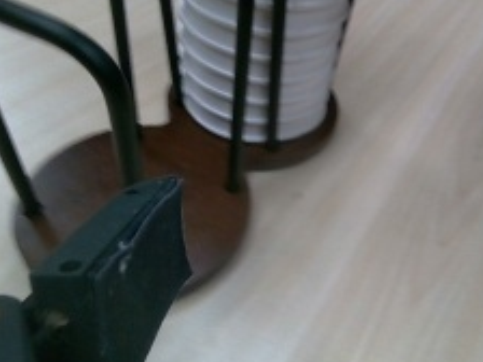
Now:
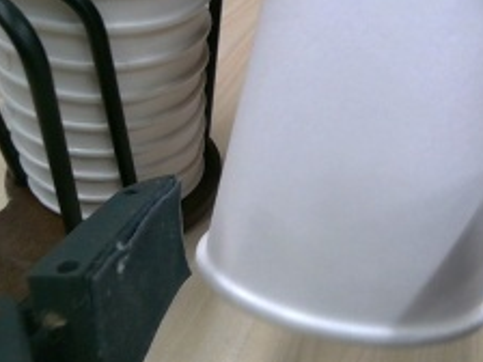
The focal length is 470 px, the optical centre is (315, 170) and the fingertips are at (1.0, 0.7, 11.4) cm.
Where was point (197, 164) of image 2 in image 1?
[324, 103]
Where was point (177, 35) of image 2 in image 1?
out of view
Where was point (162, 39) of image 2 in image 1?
out of view
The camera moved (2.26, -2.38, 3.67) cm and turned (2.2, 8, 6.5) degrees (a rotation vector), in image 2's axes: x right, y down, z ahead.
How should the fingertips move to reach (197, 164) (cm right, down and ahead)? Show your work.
In image 1: (324, 103)
Lens distortion: small
Corrected for the turn = (324, 103) rotated by (-2.2, -8, -6.5) degrees = (252, 124)
Parallax in x = 252 − 197 = 55 px
Pixels from centre = 252 − 315 = -63 px
Depth = (focal length × move right − pixels from centre × move ahead) / parallax = (470 × 2.26 − (-63) × 3.67) / 55 = (1062.2 − (-231.21)) / 55 = 1293.41 / 55 = 23.5 cm
Right of the camera = (x − centre x) × depth / focal length = (197 − 315) × 23.5 / 470 = -5.9 cm
Down from the camera = (y − centre y) × depth / focal length = (164 − 170) × 23.5 / 470 = -0.3 cm
Offset = (right, down, depth) − fingertips = (-5.9, -0.3, 23.5) − (1.0, 0.7, 11.4) = (-6.9, -1.0, 12.1) cm
Between the fingers? no
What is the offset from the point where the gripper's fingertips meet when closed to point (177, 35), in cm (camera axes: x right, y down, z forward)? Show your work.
In image 1: out of view, so can't triangulate
Estimated depth ≈ 18.1 cm
Right of the camera = (x − centre x) × depth / focal length = (177 − 315) × 18.1 / 470 = -5.3 cm
Down from the camera = (y − centre y) × depth / focal length = (35 − 170) × 18.1 / 470 = -5.2 cm
Offset = (right, down, depth) − fingertips = (-5.3, -5.2, 18.1) − (1.0, 0.7, 11.4) = (-6.3, -5.9, 6.7) cm
Between the fingers? no
